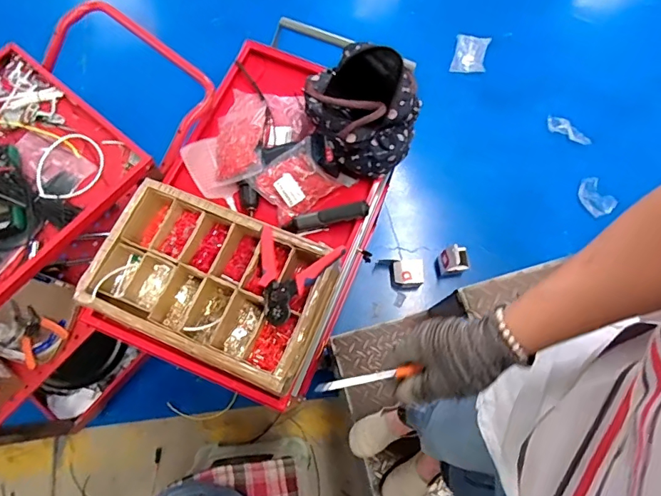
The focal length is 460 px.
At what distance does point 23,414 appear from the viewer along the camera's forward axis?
136.3 centimetres

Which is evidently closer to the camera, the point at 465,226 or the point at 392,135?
the point at 392,135

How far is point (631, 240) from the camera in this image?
0.33m

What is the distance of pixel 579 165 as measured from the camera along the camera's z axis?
1.90m

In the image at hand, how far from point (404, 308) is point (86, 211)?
1200mm

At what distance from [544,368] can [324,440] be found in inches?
53.19

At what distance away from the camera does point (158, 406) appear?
164.5cm

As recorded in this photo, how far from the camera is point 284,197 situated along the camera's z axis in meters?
0.92

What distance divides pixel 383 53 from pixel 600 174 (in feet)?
4.73

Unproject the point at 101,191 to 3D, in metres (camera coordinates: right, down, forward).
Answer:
(-0.435, -0.108, 0.871)

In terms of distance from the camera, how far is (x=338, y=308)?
1647 mm

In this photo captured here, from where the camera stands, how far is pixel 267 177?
933 mm

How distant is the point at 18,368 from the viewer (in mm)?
1078

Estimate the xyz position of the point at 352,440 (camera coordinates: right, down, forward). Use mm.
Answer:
(56, 484, 1158)

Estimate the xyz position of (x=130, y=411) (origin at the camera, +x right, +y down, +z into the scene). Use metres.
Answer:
(-0.710, 0.581, 1.644)

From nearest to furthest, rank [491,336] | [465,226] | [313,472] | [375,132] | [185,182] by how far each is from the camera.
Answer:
[491,336] < [375,132] < [185,182] < [313,472] < [465,226]

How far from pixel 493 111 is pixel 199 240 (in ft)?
5.32

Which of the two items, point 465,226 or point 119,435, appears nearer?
point 119,435

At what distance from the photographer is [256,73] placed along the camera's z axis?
3.480ft

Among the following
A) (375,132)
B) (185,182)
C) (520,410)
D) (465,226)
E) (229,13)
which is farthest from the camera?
(229,13)

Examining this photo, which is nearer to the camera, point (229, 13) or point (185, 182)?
point (185, 182)

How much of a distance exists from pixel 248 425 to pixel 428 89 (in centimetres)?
157.6

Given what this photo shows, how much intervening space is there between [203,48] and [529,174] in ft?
5.99
